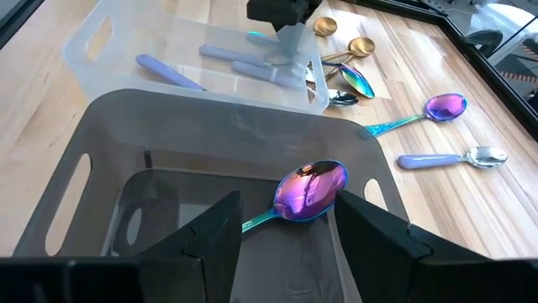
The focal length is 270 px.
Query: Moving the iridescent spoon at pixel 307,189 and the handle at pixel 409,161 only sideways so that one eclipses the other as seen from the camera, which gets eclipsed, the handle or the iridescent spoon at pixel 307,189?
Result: the handle
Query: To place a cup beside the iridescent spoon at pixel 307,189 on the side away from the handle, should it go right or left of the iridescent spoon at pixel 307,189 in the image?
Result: left
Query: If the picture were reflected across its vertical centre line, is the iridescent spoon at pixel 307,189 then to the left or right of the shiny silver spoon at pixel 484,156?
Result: right
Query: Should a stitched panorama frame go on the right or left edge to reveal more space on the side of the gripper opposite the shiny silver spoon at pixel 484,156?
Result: left
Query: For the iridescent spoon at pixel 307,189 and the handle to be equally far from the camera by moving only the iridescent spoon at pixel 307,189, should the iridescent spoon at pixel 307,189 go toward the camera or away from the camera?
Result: away from the camera
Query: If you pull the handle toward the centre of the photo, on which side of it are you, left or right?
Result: left
